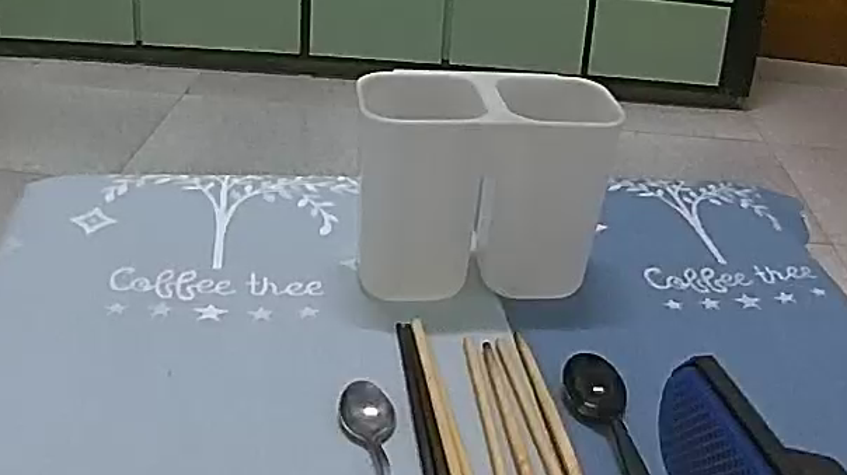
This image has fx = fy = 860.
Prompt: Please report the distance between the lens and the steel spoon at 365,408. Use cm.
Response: Estimated at 41.5cm.

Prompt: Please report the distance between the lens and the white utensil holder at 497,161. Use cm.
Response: Estimated at 47.3cm.

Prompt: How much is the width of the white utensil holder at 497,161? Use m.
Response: Somewhere near 0.144m.

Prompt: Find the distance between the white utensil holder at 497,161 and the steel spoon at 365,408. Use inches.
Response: Best guess: 6.1in.

